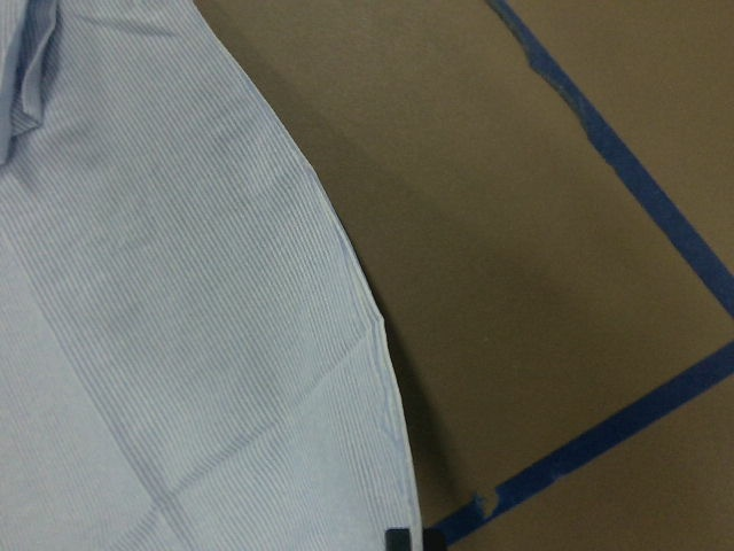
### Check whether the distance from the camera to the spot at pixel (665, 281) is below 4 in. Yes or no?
no

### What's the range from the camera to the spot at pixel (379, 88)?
roughly 9.6 in

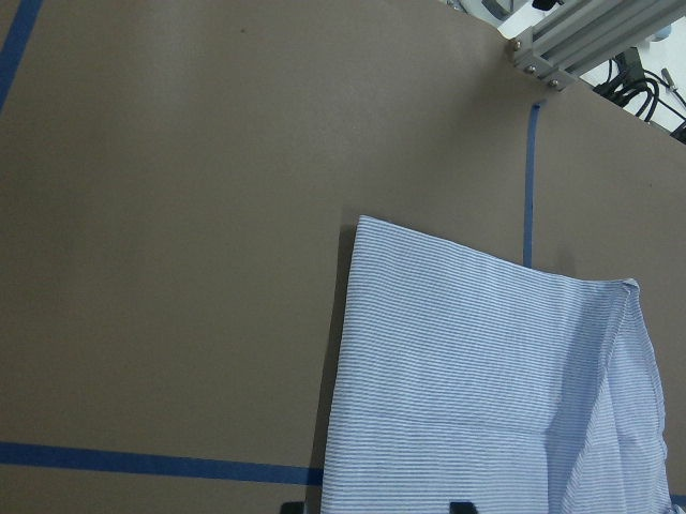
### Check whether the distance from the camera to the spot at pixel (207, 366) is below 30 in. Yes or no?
yes

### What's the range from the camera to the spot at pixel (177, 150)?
roughly 12.1 in

